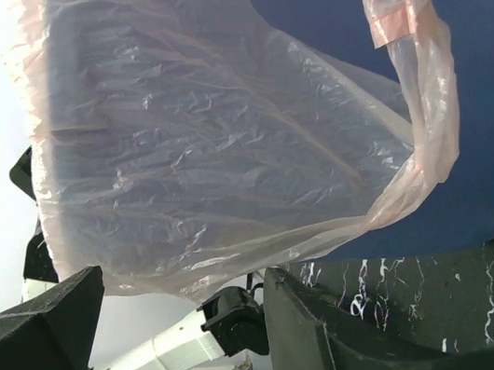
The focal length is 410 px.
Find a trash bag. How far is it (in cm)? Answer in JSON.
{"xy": [231, 149], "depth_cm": 15.4}
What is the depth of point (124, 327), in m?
0.86
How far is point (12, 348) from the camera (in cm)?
8.0
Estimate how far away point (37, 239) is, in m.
0.45
